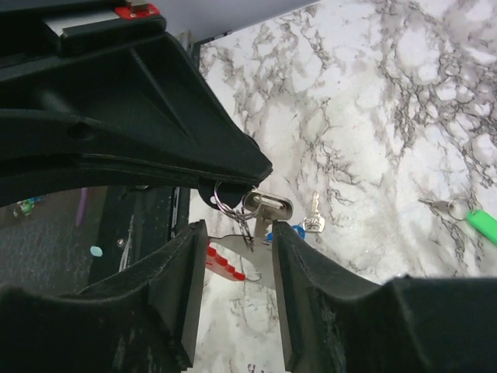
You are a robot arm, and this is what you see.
If the two vertical halves of the frame changed places, would the green-tagged key at pixel (480,221) be found to the right of the centre line? Format: JSON

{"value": "no"}

Looking through the wrist camera, on which side of the gripper would you find the green-tagged key at pixel (480,221): left or right? Format: JSON

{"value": "right"}

